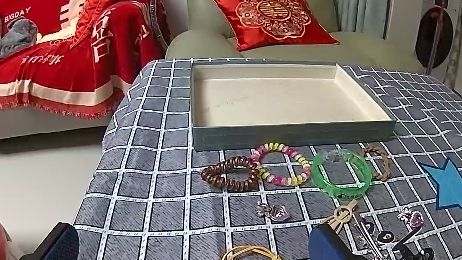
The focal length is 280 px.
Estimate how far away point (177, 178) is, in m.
0.308
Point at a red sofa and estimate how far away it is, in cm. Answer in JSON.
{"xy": [48, 6], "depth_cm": 129.4}
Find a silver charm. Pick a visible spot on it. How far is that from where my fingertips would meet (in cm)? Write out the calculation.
Where the fingertips would meet: at (192, 218), depth ≈ 13.1 cm
Silver charm: at (273, 212), depth ≈ 25.5 cm
Forward = object depth − fingertip depth = 25.5 − 13.1 = 12.4 cm
Right of the fingertips ≈ 7.8 cm
Down from the fingertips ≈ 2.9 cm
Straight-line distance = √(forward² + right² + down²) = √(12.4² + 7.8² + 2.9²) = 14.9 cm
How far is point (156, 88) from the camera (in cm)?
47.4
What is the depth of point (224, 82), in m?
0.486
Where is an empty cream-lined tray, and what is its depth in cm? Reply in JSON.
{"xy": [289, 135], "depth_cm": 32.5}
